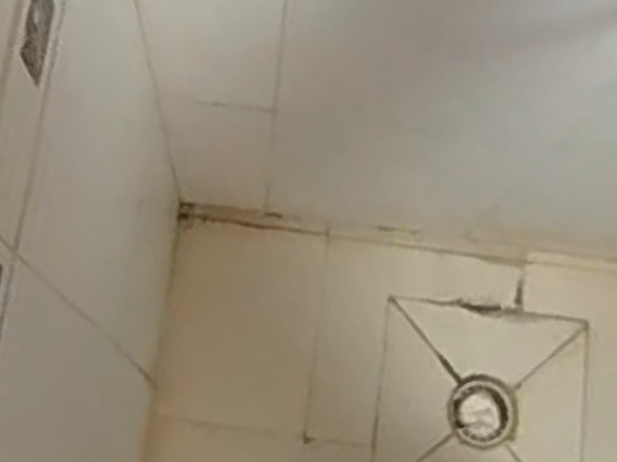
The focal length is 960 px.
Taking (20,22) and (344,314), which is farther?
(344,314)

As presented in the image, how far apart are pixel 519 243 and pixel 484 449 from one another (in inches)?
12.05

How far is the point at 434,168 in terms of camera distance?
1391 mm

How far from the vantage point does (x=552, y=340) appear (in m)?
1.430

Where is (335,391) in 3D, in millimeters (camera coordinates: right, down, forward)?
(39, 231, 1382)

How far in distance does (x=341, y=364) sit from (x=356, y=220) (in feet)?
0.699

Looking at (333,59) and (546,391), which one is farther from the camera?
(546,391)

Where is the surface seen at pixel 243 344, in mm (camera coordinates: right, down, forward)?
(-93, 161, 1365)

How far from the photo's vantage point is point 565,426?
55.05 inches

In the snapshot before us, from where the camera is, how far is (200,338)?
52.86 inches

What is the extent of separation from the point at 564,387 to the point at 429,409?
0.653 feet

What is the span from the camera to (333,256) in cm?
141.5

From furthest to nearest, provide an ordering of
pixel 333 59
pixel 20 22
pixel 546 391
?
pixel 546 391, pixel 333 59, pixel 20 22

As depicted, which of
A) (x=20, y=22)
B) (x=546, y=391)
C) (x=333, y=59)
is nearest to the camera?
(x=20, y=22)

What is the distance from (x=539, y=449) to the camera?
1388 mm

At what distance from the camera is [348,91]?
52.00 inches

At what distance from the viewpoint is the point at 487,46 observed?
1.291 m

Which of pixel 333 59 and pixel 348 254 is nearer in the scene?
pixel 333 59

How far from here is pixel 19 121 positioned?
489mm

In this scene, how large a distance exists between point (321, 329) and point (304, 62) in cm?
38.7

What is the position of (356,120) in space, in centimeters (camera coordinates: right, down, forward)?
(6.7, -15.6, 135.1)

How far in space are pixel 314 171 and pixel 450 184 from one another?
7.86 inches

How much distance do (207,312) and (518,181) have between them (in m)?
0.484
